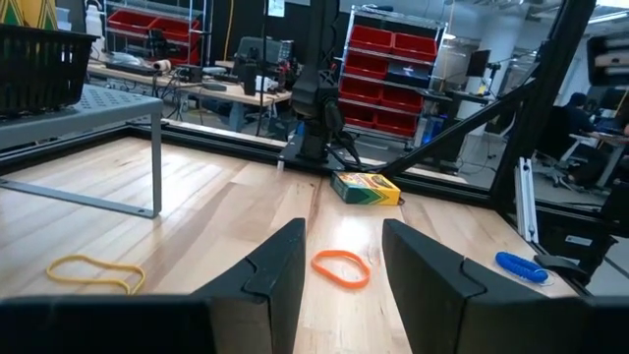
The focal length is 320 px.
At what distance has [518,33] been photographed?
375.5 centimetres

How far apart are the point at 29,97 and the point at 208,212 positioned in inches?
9.06

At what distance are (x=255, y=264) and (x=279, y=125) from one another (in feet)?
7.532

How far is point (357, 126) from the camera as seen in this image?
4228 mm

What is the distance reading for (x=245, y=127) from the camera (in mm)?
2369

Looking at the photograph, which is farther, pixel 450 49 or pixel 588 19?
pixel 450 49

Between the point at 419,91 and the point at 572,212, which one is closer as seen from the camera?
the point at 572,212

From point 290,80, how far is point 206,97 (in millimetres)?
913

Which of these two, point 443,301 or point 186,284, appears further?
point 186,284

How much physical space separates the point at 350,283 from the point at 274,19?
15.178 feet

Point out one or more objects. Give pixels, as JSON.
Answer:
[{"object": "orange band", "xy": [340, 265]}]

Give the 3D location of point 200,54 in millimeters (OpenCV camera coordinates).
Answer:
(-1597, -1712, 4321)

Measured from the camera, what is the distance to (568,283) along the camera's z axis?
39.6 centimetres

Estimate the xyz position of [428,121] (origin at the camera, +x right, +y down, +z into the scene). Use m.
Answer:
(1.346, -0.712, 3.856)

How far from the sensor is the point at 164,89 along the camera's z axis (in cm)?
177.3

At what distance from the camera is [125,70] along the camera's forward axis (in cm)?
186.0

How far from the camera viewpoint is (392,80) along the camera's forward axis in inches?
156.29

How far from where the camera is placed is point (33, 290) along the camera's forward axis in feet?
0.803
